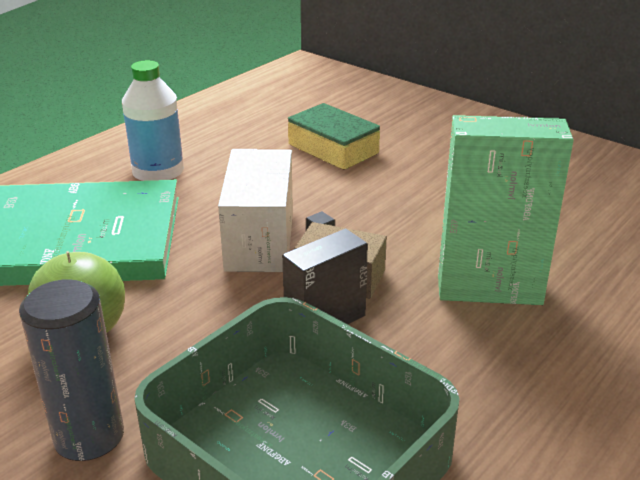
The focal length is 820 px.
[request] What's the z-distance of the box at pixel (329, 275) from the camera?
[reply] Approximately 69.5 cm
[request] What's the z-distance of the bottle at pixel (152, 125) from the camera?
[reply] Approximately 92.7 cm
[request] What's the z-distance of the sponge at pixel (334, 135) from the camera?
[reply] Approximately 98.2 cm
